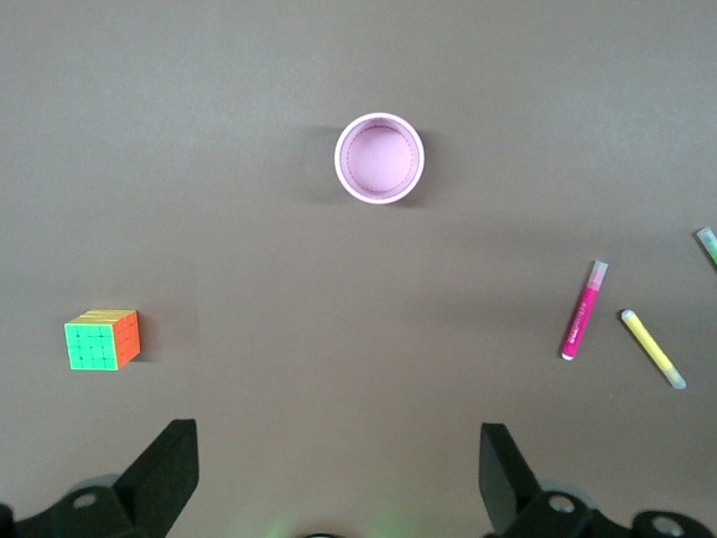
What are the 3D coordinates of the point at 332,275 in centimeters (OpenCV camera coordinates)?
(-3.3, 0.9, 61.3)

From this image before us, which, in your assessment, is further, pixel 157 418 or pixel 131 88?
pixel 157 418

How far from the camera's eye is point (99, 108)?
58.3 centimetres

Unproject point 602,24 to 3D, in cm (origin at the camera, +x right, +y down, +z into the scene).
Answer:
(27.6, -27.7, 53.3)

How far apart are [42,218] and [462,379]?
1.904ft

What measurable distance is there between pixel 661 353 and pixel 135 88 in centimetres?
73.1

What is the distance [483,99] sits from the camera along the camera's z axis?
21.97 inches

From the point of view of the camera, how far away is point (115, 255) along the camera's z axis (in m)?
0.62

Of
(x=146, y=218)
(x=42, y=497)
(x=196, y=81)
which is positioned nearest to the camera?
(x=196, y=81)

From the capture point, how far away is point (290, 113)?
57.3 centimetres

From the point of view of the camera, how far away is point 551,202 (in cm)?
57.9

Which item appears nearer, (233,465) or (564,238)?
(564,238)

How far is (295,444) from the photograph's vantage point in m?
0.67

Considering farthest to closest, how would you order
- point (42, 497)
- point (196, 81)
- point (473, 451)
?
point (42, 497)
point (473, 451)
point (196, 81)

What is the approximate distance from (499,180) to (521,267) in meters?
0.11

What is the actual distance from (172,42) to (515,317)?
53.4cm

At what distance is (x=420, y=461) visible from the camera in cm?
66.4

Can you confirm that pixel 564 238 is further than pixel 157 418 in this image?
No

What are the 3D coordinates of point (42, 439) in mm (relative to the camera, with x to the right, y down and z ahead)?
(-448, 242, 685)

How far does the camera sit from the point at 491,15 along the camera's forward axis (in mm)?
538

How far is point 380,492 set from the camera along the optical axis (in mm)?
677

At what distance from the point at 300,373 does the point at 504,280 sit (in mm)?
294

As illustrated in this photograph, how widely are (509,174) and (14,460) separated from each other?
790 millimetres
